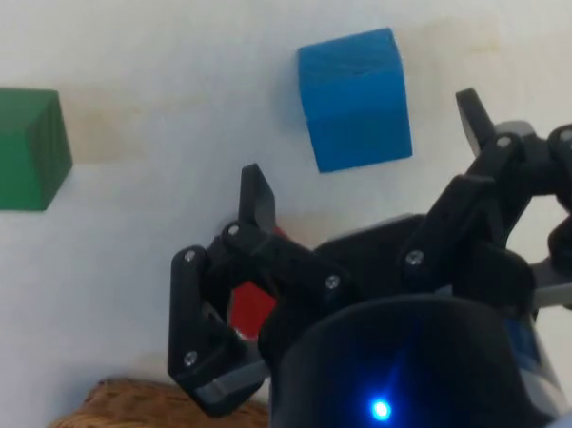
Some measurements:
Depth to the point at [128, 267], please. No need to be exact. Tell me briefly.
Around 16 inches.

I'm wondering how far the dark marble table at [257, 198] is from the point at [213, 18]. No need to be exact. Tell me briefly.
I don't see any dark marble table in this image.

